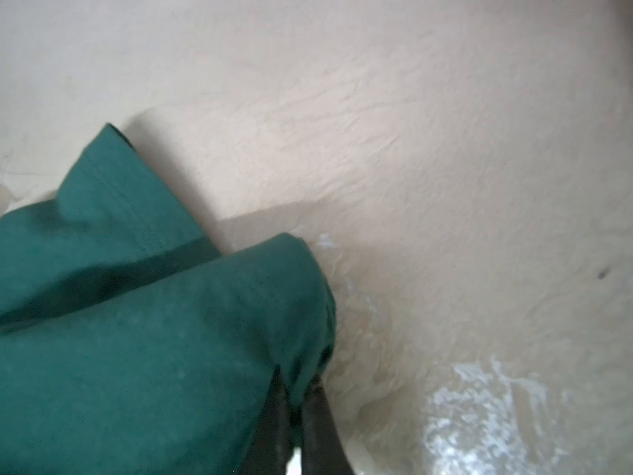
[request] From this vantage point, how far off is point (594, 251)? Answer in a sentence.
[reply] The camera is separated from point (594, 251) by 9.8 centimetres.
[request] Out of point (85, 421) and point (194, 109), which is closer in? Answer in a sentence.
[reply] Between point (85, 421) and point (194, 109), the one more in the foreground is point (85, 421).
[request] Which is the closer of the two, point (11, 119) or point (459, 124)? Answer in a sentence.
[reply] Of point (11, 119) and point (459, 124), the lower depth value goes to point (459, 124).
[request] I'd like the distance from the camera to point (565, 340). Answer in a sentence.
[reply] The camera depth at point (565, 340) is 9.7 centimetres.
